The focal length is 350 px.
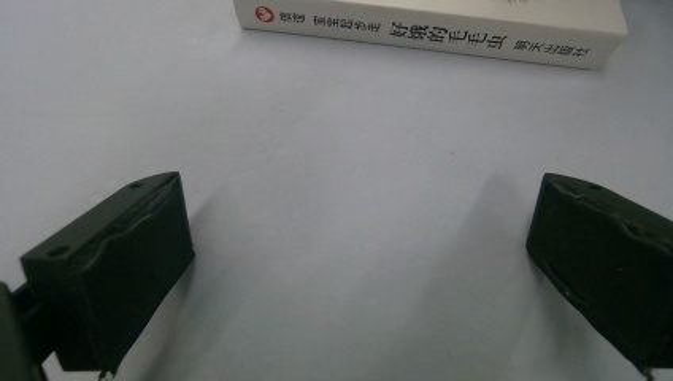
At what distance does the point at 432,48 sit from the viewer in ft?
0.399

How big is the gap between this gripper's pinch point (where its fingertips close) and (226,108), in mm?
54

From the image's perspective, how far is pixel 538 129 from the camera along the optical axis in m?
0.110

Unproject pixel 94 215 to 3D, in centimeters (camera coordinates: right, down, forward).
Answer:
(-4.4, 0.4, 6.2)

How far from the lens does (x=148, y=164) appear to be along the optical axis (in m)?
0.104

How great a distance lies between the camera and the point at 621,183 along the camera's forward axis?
104 mm

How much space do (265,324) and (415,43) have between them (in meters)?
0.103

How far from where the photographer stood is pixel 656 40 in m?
0.128

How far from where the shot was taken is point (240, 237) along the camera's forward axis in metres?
0.096

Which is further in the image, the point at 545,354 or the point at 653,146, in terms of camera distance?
the point at 653,146

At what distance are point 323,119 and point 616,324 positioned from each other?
88mm

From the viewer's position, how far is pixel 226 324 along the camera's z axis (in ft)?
0.286

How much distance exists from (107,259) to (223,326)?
39mm

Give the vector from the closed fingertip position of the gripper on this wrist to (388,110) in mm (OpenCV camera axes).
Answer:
(7, -28, 2)

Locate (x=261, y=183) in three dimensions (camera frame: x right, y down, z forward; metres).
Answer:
(-0.022, -0.002, 0.102)

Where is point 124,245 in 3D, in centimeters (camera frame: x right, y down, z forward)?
(-3.8, 1.0, 6.1)

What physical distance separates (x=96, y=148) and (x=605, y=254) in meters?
0.134

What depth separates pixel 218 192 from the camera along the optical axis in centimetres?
10.1

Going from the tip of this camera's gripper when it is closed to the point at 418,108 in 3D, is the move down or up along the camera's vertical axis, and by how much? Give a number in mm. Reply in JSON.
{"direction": "up", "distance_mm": 29}

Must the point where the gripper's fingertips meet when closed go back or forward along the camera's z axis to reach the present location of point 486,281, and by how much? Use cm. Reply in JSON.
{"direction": "back", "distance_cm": 1.9}

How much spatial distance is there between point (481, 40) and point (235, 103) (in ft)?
0.279

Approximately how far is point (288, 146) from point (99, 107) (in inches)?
2.53

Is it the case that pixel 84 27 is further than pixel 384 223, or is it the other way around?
pixel 84 27

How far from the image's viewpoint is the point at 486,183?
0.104m

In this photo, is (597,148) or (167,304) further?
(597,148)
